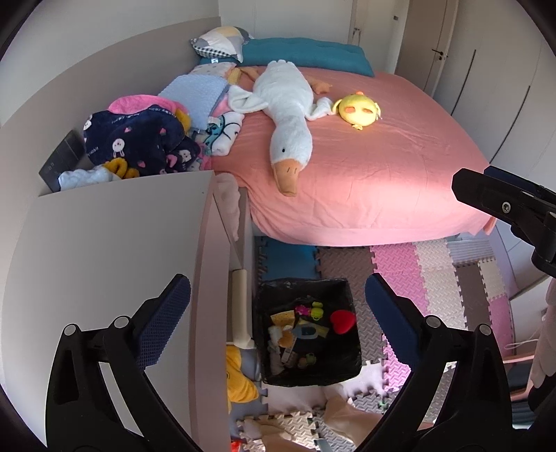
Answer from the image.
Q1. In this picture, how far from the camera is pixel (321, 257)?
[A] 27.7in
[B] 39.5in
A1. B

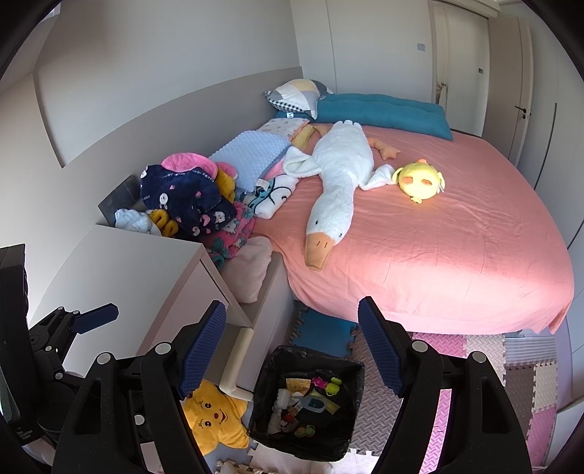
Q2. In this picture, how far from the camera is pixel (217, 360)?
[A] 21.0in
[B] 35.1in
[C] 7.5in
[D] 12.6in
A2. A

